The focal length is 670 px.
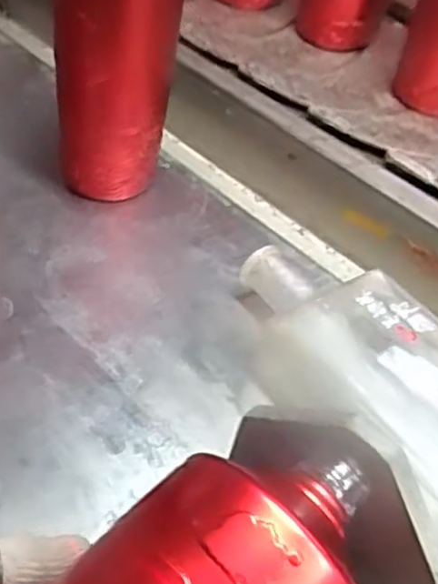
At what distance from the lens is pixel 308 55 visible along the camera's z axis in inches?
27.72

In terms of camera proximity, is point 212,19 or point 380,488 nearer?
point 380,488

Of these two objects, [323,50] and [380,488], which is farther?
[323,50]

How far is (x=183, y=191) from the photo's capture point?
0.559 meters

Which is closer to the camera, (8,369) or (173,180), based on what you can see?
(8,369)

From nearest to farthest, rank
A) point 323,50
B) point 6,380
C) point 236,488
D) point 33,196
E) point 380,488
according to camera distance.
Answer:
point 236,488 → point 380,488 → point 6,380 → point 33,196 → point 323,50

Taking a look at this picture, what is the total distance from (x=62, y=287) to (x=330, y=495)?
27.7 centimetres

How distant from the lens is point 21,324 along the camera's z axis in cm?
43.6

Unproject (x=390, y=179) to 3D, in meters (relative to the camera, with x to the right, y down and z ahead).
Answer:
(0.123, -0.081, 0.552)

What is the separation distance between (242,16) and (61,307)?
17.43 inches

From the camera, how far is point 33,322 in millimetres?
439

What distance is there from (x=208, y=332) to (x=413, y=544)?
0.754 feet

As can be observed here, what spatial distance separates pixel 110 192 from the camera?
54.3 cm

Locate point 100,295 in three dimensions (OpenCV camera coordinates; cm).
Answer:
(-8.5, 0.3, 46.8)

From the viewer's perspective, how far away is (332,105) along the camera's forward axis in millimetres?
637

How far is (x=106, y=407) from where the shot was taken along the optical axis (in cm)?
40.5

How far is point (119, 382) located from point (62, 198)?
187mm

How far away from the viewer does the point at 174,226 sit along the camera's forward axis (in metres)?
0.523

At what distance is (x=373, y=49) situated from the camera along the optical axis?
0.726 m

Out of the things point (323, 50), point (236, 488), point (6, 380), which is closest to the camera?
point (236, 488)

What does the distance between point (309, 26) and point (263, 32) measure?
1.86 inches

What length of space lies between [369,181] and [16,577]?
1.334 feet

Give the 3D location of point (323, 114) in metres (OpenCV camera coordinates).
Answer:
(0.083, -0.149, 0.622)
